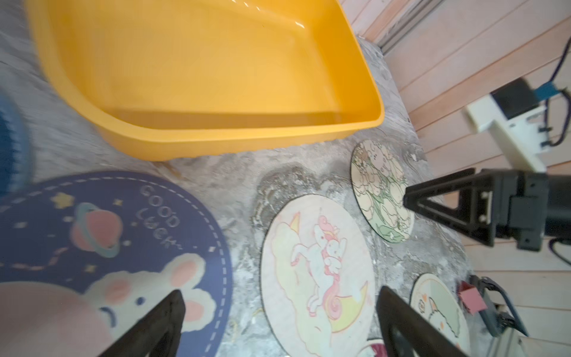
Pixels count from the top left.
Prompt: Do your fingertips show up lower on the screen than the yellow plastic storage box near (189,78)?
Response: Yes.

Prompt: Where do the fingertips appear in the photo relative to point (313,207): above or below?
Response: Below.

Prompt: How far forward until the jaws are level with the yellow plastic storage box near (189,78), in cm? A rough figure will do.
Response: Roughly 18 centimetres.

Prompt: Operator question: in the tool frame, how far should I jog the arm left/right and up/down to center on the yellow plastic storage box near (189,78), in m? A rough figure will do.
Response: 0.10 metres to the left, 0.08 metres up.

